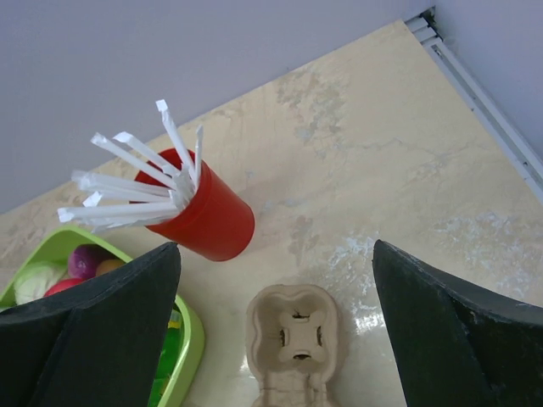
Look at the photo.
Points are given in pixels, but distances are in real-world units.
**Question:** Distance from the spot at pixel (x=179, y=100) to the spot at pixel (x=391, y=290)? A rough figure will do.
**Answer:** Best guess: 59 cm.

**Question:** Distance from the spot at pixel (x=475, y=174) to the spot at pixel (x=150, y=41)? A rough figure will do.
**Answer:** Best guess: 51 cm.

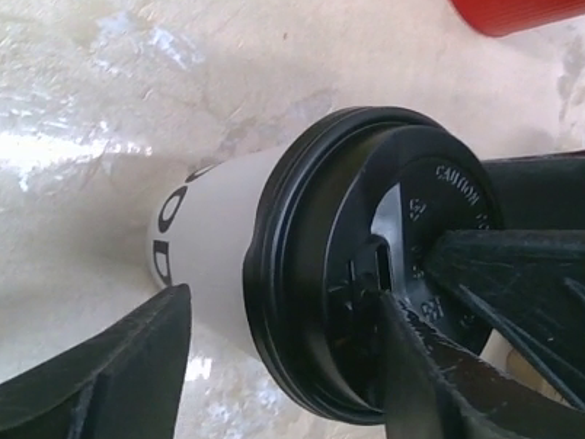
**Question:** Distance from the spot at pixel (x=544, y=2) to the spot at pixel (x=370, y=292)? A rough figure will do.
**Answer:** Best guess: 25 cm.

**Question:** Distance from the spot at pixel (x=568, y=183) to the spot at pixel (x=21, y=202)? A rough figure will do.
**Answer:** Best guess: 19 cm.

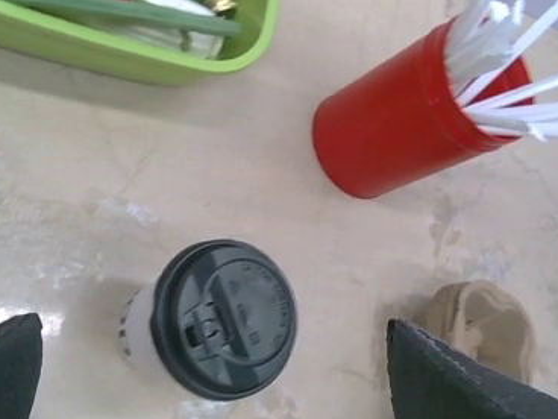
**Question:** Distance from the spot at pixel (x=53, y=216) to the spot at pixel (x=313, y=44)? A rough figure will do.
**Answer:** Best guess: 31 cm.

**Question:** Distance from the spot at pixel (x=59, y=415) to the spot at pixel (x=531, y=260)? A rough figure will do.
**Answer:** Best guess: 54 cm.

